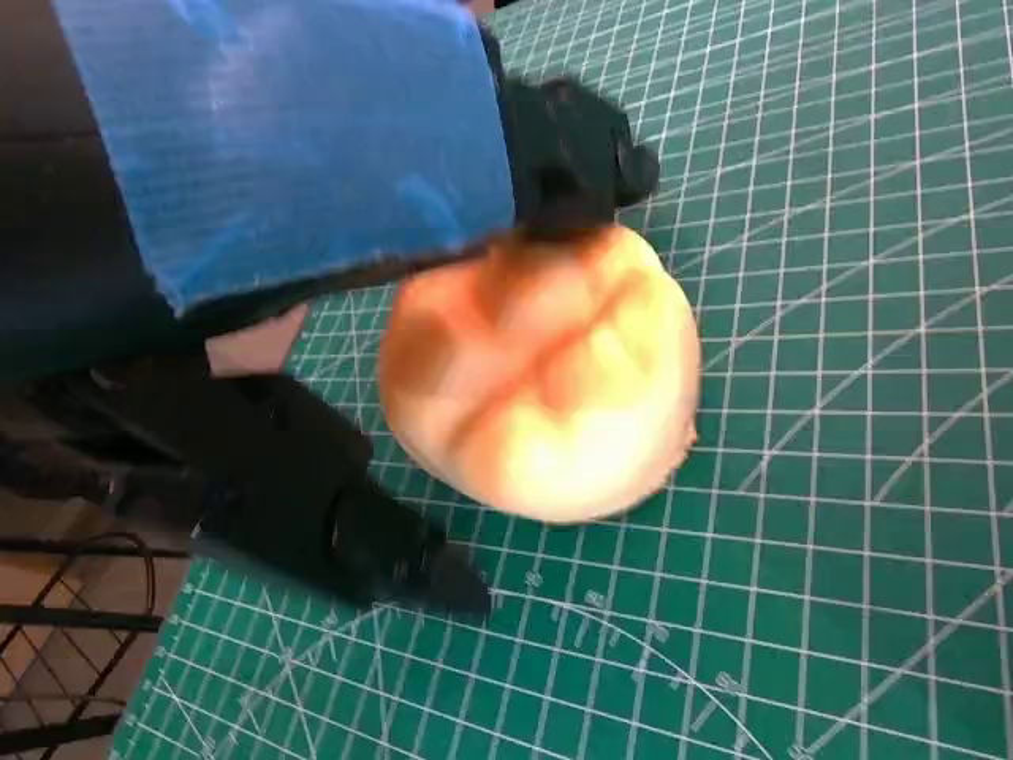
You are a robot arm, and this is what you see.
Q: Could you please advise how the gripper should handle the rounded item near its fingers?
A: Grip it gently, without squashing it.
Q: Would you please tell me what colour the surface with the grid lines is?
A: It is green.
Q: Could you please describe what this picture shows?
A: A dark gripper with blue tape on it is beside a round, pale golden object that looks like a bread roll, above a green mat with white grid lines.
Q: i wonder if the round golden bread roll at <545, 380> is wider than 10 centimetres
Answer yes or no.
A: no
